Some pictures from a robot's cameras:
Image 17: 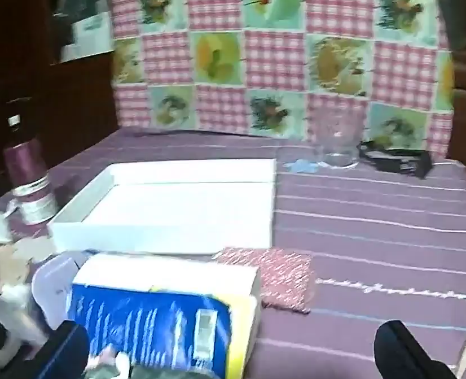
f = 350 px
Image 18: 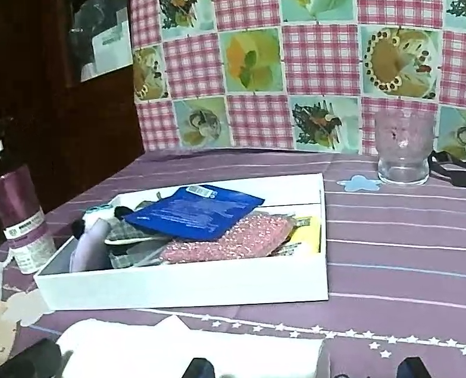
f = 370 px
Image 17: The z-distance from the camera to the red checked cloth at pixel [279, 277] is 30.1 cm.
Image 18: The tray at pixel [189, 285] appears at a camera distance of 27.0 cm.
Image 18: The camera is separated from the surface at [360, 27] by 49.3 cm.
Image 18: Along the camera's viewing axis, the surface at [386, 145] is 45.0 cm out.
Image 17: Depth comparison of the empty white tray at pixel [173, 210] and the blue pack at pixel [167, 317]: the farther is the empty white tray.
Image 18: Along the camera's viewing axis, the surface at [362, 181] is 48.7 cm out.
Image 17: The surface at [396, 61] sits 54.6 cm from the camera.
